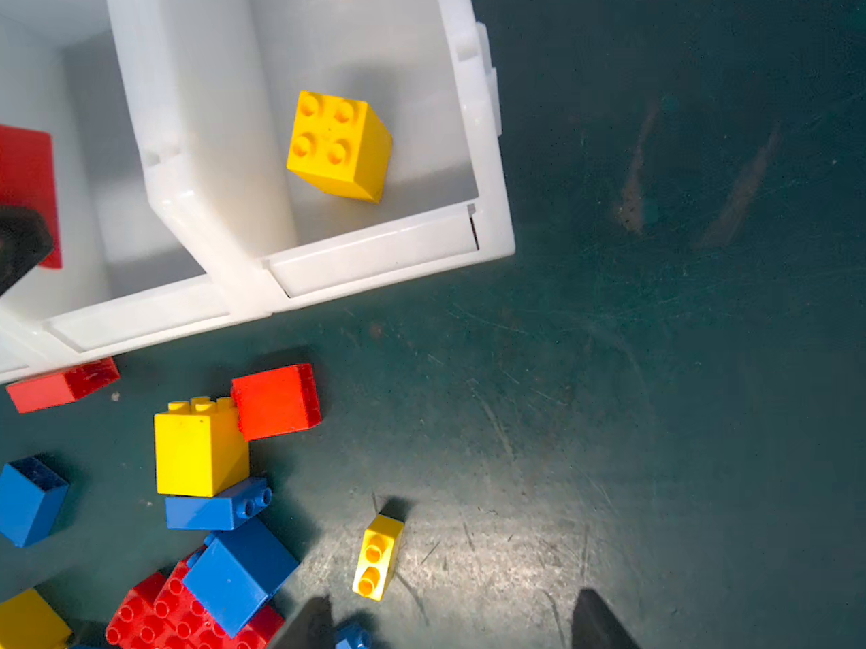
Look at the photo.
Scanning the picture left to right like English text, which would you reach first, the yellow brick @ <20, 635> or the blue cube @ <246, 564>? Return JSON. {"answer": "the yellow brick"}
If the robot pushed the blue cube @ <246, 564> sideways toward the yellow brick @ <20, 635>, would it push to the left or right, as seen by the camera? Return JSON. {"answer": "left"}
